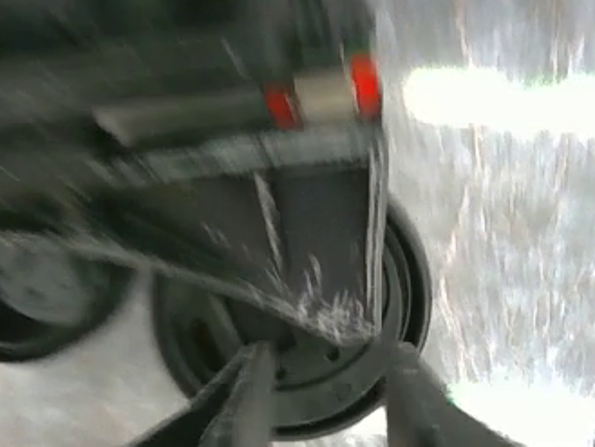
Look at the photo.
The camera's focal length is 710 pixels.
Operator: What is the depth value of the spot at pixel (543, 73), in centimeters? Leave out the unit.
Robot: 29.4
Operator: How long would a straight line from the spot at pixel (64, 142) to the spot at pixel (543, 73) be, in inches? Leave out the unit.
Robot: 9.0
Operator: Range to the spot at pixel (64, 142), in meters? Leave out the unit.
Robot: 0.121
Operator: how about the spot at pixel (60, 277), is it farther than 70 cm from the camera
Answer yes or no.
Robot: No.
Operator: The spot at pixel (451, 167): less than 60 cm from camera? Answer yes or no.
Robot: Yes.
